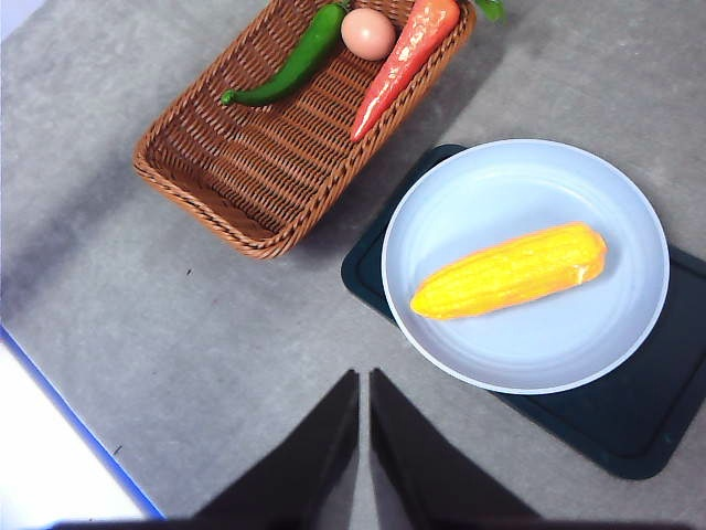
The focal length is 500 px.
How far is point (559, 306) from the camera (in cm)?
36.6
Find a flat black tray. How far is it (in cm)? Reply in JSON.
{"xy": [651, 421], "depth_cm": 32.7}
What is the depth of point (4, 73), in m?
0.641
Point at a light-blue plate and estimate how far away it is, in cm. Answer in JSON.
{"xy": [484, 187], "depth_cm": 41.1}
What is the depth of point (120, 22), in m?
0.627
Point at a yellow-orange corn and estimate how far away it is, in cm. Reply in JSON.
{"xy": [512, 271], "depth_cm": 34.0}
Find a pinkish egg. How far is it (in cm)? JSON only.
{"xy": [368, 32], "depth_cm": 45.8}
